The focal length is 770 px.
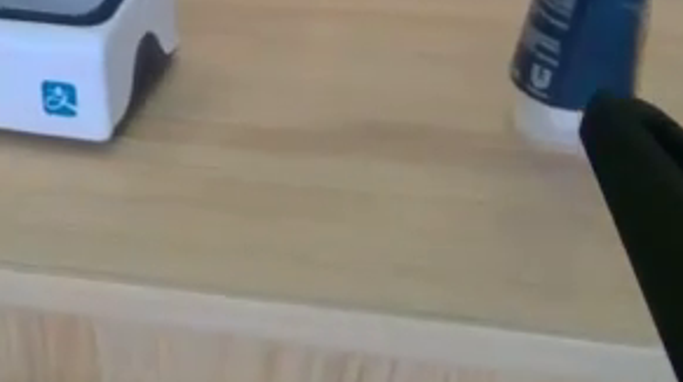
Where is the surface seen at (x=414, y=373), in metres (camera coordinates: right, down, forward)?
(0.025, 0.068, 0.295)

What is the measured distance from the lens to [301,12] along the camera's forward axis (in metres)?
0.505

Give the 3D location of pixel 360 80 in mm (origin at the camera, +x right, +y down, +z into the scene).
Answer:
(9, -62, 432)

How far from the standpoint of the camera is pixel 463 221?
336 mm

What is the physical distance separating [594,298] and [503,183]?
7.5cm

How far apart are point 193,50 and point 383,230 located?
0.631 feet

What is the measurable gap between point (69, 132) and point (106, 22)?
56 mm

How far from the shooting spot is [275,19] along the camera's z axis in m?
0.496

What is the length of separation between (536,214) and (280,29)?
216 mm

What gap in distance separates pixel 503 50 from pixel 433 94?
0.077m

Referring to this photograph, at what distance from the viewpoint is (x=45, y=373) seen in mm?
321

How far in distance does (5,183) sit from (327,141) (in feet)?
0.507

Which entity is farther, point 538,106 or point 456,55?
point 456,55

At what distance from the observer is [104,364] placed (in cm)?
31.3

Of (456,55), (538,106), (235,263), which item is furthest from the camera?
(456,55)

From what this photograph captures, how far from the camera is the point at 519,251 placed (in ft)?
1.059

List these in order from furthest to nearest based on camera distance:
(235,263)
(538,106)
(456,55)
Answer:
(456,55) > (538,106) > (235,263)

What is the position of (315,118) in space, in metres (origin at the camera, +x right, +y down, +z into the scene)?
(-0.015, -0.037, 0.396)

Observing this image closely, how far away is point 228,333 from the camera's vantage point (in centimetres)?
29.3

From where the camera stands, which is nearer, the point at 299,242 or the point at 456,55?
the point at 299,242

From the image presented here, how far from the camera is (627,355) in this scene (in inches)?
11.10

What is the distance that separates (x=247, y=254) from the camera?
309 mm

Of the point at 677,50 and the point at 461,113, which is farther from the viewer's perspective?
the point at 677,50
